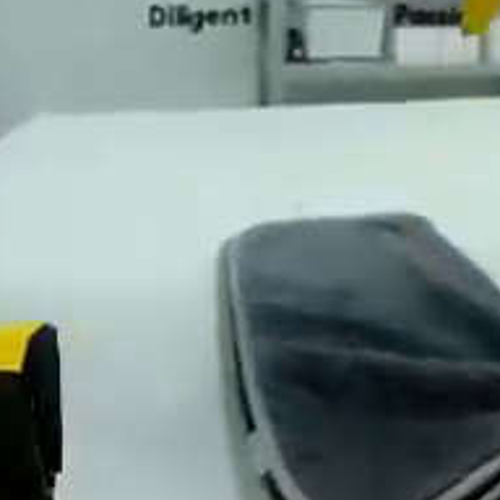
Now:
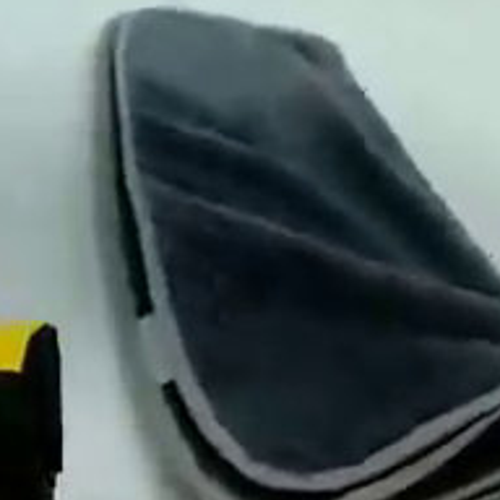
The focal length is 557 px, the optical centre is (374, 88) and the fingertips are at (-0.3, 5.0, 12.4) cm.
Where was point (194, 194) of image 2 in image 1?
[291, 342]
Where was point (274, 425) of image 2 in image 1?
[347, 489]
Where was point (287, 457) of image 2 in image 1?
out of view
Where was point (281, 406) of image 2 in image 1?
[355, 475]
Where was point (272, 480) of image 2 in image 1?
out of view
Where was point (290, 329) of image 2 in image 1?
[368, 422]
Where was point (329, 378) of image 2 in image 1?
[399, 450]
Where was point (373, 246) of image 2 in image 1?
[448, 351]
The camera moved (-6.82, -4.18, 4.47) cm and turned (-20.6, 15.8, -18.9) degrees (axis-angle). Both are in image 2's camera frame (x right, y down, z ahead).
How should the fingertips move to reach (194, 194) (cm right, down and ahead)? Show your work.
Same point in image 1: (291, 342)
Lens distortion: too large to triangulate
Estimated depth ≈ 22.8 cm
Right of the camera ≈ -7.8 cm
Down from the camera ≈ 4.6 cm
From the fingertips = (right, down, depth) − fingertips = (-7.8, 4.6, 22.8) − (-0.3, 5.0, 12.4) = (-7.5, -0.4, 10.4) cm
If I closed now, would that point be between the fingertips? no
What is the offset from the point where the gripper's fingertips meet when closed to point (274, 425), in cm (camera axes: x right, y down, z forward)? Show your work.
Same point in image 1: (347, 489)
Lens distortion: too large to triangulate
Estimated depth ≈ 15.4 cm
Right of the camera ≈ -3.2 cm
Down from the camera ≈ 10.9 cm
From the fingertips = (right, down, depth) − fingertips = (-3.2, 10.9, 15.4) − (-0.3, 5.0, 12.4) = (-2.9, 5.9, 3.0) cm
If I closed now, would that point be between the fingertips? no
